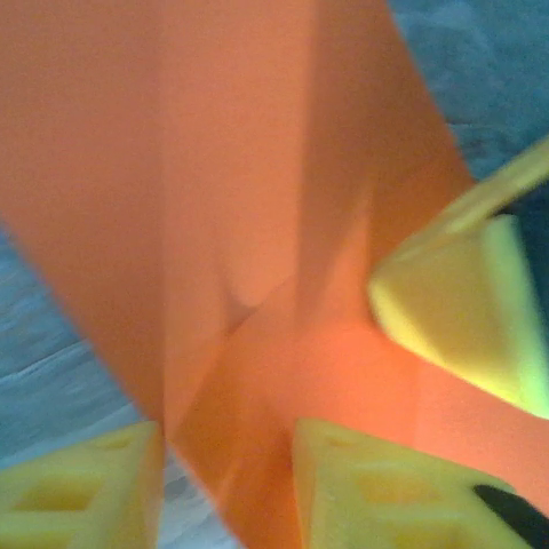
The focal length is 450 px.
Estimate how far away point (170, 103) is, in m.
0.09
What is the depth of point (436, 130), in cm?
10.9
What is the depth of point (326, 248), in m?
0.10
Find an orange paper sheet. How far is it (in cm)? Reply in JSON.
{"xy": [204, 166], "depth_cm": 9.6}
